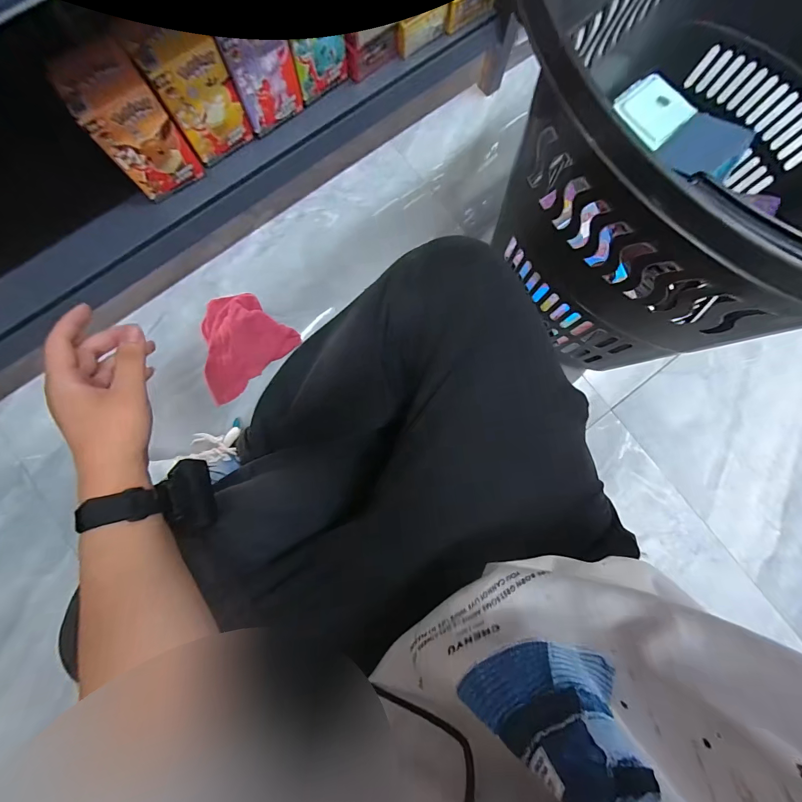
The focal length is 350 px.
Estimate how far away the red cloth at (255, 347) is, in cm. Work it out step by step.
Endpoints: (214, 403), (298, 333)
True size ≈ 17.3 cm
Size in the image = √((298 − 214)² + (403 − 333)²) = 109 px
Distance = focal length × true size ÷ size in the image = 350 × 17.3 ÷ 109 = 55.6 cm
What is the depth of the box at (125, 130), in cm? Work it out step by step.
Endpoints: (73, 49), (174, 192)
True size ≈ 20.9 cm
Size in the image = √((174 − 73)² + (192 − 49)²) = 175 px
Distance = focal length × true size ÷ size in the image = 350 × 20.9 ÷ 175 = 41.8 cm
